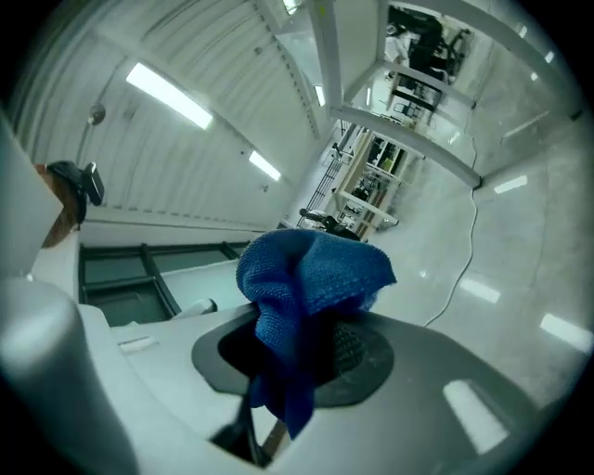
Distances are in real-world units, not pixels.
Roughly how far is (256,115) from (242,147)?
2.100 feet

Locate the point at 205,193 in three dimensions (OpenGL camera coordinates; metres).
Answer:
(-1.569, 0.707, -2.187)

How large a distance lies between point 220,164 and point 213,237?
4.467 ft

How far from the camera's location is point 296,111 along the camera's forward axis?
270.7cm

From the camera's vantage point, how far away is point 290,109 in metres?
2.545

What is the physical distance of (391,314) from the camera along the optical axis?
1.960 feet

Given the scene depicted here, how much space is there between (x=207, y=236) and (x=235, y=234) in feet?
2.325

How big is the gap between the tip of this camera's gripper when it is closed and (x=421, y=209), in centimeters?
122.0

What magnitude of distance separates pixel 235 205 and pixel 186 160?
1.439m

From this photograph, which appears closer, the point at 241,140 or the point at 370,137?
the point at 370,137

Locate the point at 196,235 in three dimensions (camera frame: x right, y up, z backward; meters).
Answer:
(-1.730, -0.025, -2.182)

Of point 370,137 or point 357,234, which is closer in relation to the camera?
point 370,137

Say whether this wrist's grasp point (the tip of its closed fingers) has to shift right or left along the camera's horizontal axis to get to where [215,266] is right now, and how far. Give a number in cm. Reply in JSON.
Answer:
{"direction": "left", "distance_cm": 131.5}

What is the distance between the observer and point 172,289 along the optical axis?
1295mm

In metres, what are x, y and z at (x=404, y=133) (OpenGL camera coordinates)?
(0.421, 0.390, -0.397)

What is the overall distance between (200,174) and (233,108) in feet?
3.893

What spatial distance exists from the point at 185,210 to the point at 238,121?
165.4cm

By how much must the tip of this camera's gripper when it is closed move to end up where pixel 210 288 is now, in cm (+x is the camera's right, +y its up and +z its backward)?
(-115.5, -69.0, -158.9)

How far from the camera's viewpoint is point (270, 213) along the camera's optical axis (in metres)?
4.342

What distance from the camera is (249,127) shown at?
6.946ft

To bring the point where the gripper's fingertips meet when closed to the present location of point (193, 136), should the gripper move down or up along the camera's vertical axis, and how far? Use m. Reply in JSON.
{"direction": "up", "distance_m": 1.407}

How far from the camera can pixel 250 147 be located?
2.415 m

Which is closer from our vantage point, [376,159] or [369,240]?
[369,240]

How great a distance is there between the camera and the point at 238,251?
3.006 m

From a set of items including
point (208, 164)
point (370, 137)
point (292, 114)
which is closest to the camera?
point (370, 137)

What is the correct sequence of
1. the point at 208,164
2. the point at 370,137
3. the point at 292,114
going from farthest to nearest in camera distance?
the point at 292,114 > the point at 208,164 > the point at 370,137

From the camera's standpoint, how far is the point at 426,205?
78.6 centimetres
